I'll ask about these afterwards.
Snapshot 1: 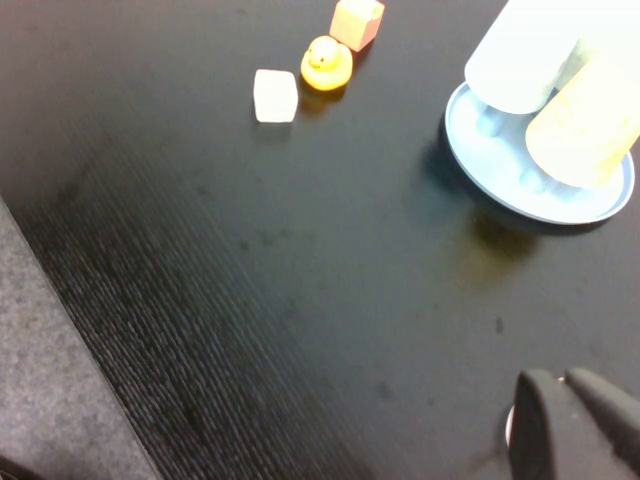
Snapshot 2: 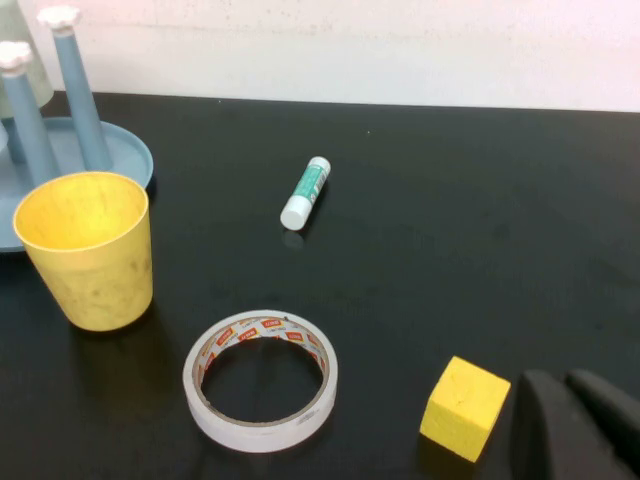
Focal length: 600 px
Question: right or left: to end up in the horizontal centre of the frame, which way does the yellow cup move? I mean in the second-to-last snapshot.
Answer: left

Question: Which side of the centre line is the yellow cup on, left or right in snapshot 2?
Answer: left

